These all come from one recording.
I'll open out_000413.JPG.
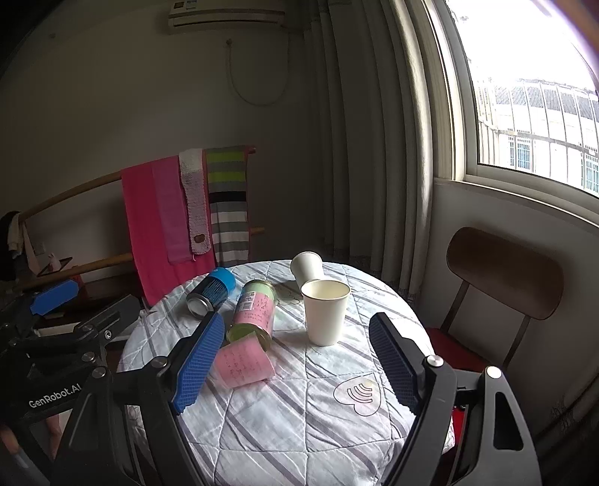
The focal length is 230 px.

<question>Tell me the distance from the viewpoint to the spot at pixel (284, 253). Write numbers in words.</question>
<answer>One hundred seventy-two centimetres</answer>
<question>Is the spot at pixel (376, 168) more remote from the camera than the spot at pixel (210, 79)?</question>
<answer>No</answer>
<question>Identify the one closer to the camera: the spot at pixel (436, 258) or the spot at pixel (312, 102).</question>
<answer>The spot at pixel (436, 258)</answer>
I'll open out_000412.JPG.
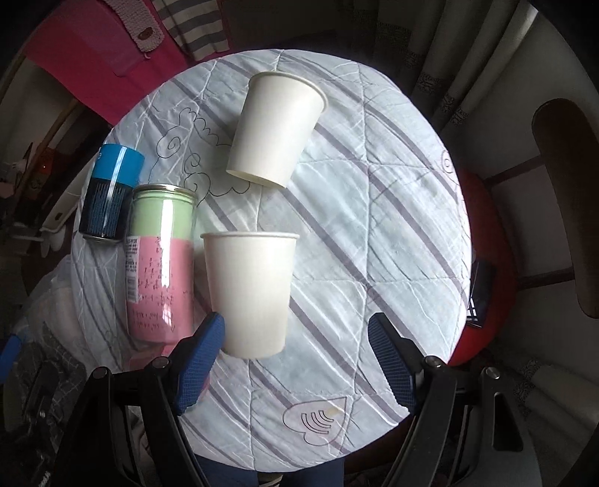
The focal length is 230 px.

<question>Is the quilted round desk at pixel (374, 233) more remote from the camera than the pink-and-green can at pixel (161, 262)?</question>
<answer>Yes</answer>
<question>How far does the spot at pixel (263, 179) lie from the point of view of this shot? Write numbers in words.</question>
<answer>Sixteen centimetres</answer>
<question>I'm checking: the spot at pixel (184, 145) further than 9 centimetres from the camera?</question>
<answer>Yes</answer>
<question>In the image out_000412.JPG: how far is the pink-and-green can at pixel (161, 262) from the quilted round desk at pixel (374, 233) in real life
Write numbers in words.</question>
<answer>Eighteen centimetres</answer>
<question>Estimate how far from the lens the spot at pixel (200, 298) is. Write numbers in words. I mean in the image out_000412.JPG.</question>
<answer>Twenty-one centimetres</answer>
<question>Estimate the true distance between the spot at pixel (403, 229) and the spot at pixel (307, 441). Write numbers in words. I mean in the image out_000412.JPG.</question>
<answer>Twenty-three centimetres</answer>
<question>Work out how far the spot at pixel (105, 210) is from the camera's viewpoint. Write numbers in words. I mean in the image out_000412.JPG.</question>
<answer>Nineteen centimetres</answer>
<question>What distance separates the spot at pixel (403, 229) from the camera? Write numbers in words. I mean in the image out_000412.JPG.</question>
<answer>Nineteen centimetres</answer>
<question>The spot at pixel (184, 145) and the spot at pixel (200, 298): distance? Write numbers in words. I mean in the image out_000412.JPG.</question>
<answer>Seventeen centimetres</answer>
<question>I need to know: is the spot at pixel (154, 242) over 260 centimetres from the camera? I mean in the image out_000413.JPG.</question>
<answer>No</answer>
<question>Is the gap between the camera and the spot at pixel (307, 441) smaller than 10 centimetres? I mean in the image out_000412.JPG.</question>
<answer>No</answer>
